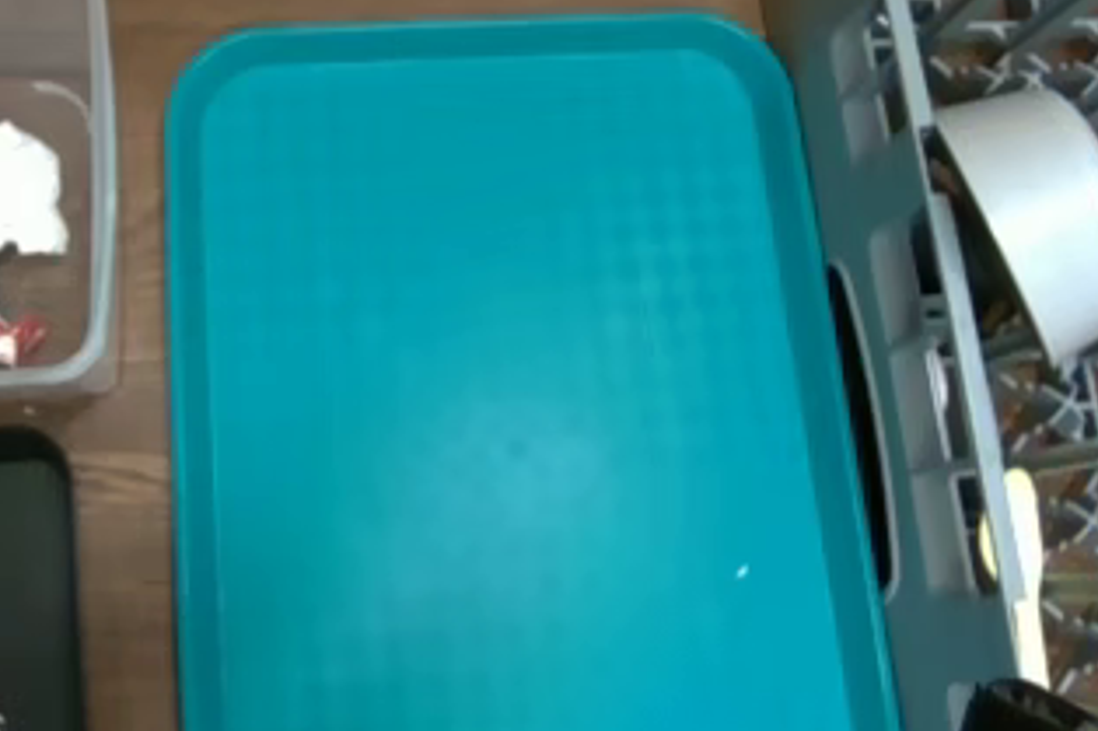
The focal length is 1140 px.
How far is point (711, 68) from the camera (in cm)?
56.9
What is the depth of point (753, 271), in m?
0.545
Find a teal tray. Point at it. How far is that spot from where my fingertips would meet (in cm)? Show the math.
Where the fingertips would meet: pixel (409, 722), depth ≈ 9.5 cm
Teal tray: pixel (536, 662), depth ≈ 49.4 cm
Ahead = object depth - fingertip depth = 49.4 - 9.5 = 39.9 cm
Right of the fingertips ≈ 5.1 cm
Down from the fingertips ≈ 11.5 cm
Distance = √(ahead² + right² + down²) = √(39.9² + 5.1² + 11.5²) = 41.8 cm
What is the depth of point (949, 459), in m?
0.459
